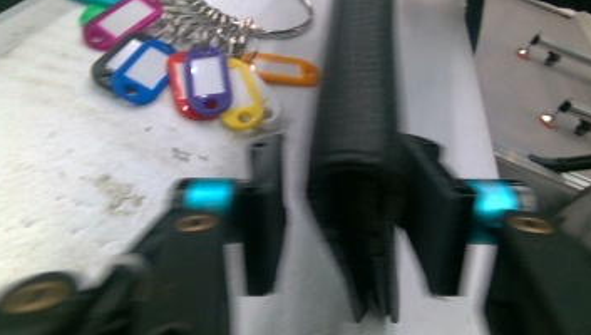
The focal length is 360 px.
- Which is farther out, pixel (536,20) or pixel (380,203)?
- Pixel (536,20).
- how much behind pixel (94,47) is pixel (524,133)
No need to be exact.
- Approximately 123 cm.
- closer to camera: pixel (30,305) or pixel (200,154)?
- Pixel (30,305).
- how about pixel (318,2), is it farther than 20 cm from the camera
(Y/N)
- Y.
